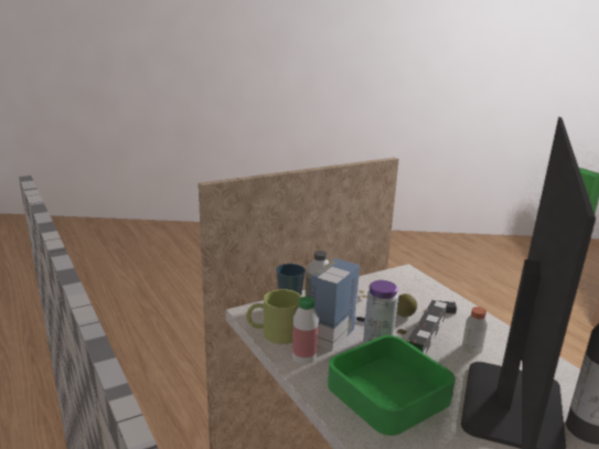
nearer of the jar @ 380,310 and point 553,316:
Point 553,316.
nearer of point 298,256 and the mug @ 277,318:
The mug @ 277,318.
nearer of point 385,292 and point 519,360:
Point 519,360.
